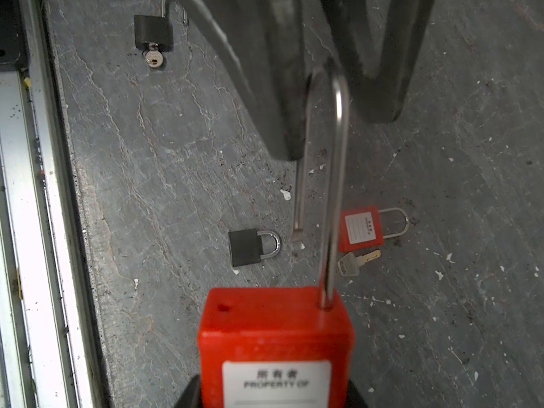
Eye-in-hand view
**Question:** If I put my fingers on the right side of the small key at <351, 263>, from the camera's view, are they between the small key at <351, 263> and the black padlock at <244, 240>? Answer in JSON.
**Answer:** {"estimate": "no"}

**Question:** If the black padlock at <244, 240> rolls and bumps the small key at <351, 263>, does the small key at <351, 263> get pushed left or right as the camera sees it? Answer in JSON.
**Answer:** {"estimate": "right"}

